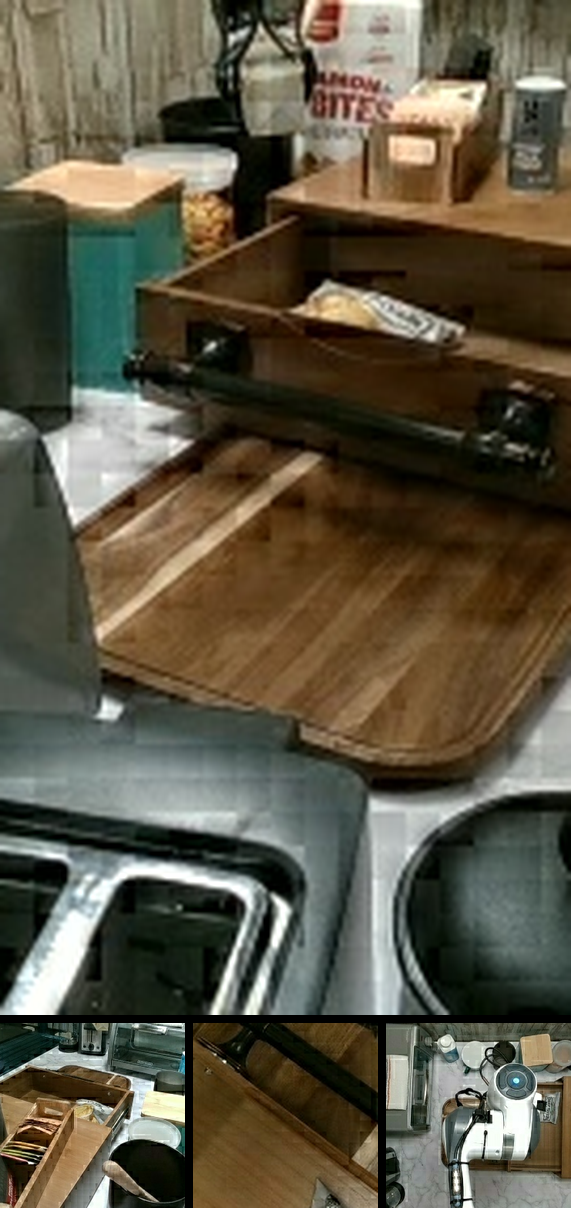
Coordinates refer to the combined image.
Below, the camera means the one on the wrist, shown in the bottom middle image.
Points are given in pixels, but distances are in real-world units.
Q: distance between the point at 335,1122 and the point at 260,1089? Tell me briefly.
Answer: Straight line: 86 mm.
What's the depth of the point at 335,1122 in this frame? Tell me briefly.
Answer: The camera is 429 mm from the point at 335,1122.
distance the point at 275,1128 and the point at 336,1144
Tell me briefly.
Answer: That's roughly 63 mm.
